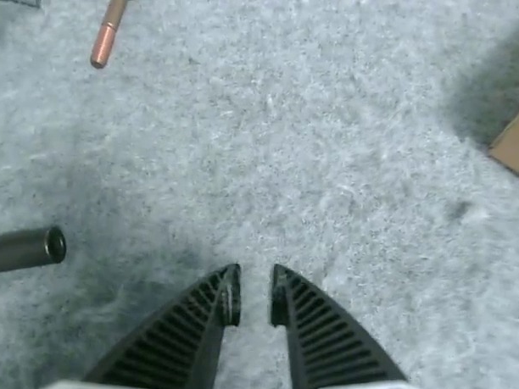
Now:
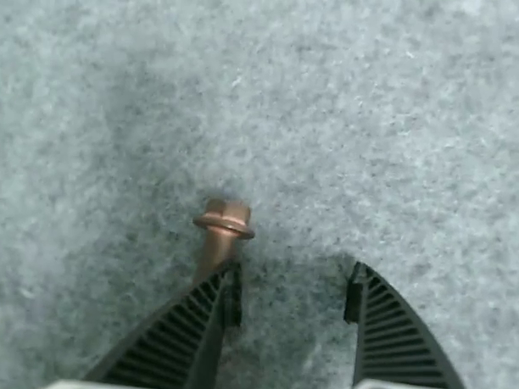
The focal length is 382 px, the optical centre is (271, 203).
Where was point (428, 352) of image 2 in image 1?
on the gripper
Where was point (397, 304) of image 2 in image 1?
on the gripper
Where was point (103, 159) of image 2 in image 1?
out of view
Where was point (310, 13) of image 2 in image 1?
out of view
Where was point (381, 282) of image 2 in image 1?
on the gripper
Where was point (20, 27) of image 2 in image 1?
out of view
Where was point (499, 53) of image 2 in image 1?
out of view
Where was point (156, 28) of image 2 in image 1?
out of view
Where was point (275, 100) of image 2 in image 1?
out of view
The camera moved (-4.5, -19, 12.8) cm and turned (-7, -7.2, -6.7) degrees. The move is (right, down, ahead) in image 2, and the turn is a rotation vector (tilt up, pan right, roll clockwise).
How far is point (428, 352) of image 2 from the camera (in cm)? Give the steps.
Same point in image 1: it moves with the camera, so can't triangulate
Depth by eye ≈ 8.7 cm
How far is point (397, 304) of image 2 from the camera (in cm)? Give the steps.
Same point in image 1: it moves with the camera, so can't triangulate
Depth by eye ≈ 10.1 cm
